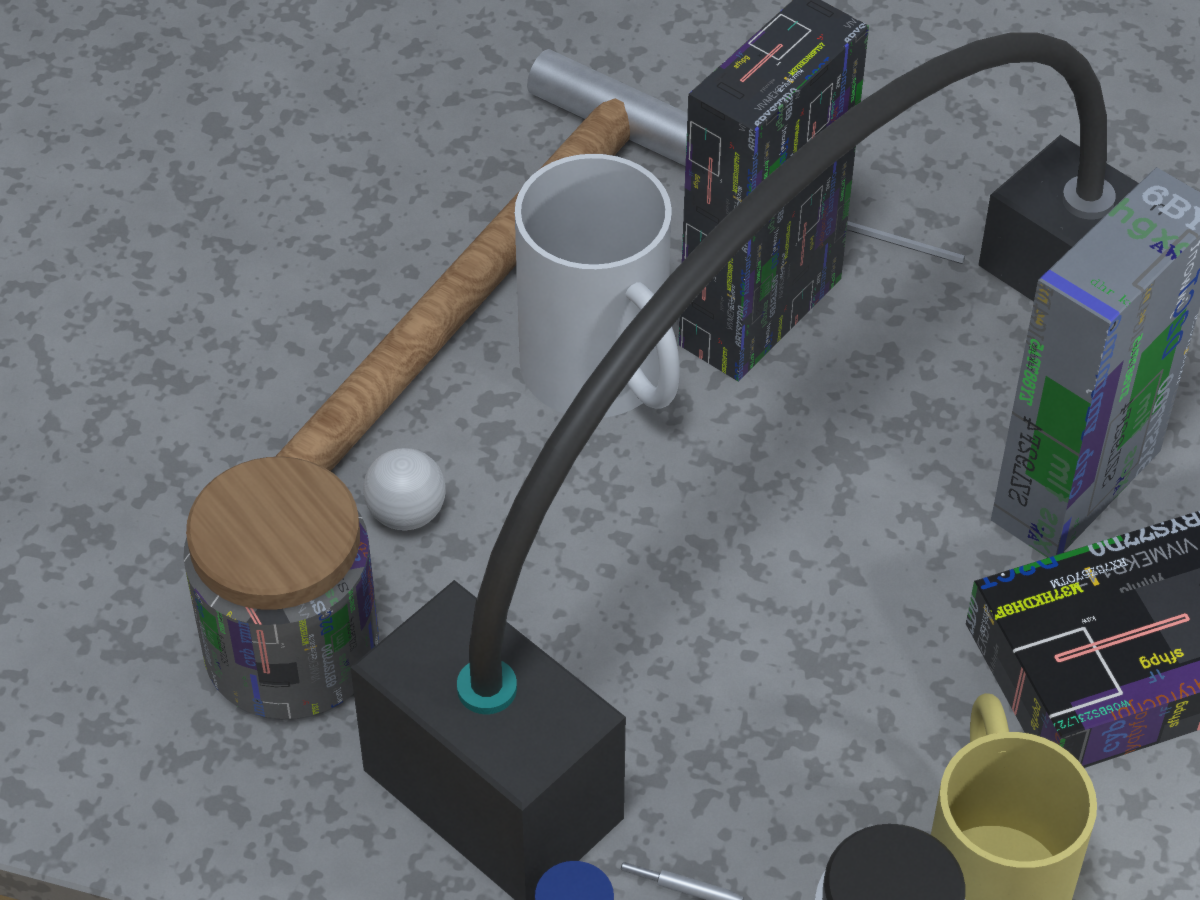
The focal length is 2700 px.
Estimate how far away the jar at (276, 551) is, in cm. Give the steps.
True span: about 12.3 cm
Edge pixels: (260, 458), (304, 716)
Span in pixels = sqrt((304 - 260)^2 + (716 - 458)^2) = 262 px
Distance = focal length * true span / span in pixels = 2700 * 12.3 / 262 = 126.8 cm
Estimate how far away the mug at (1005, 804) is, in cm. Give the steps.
True span: about 6.5 cm
Edge pixels: (940, 785), (1091, 830)
Span in pixels = sqrt((1091 - 940)^2 + (830 - 785)^2) = 158 px
Distance = focal length * true span / span in pixels = 2700 * 6.5 / 158 = 111.1 cm
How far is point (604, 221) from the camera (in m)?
1.350
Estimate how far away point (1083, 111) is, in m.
1.331
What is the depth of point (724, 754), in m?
1.239
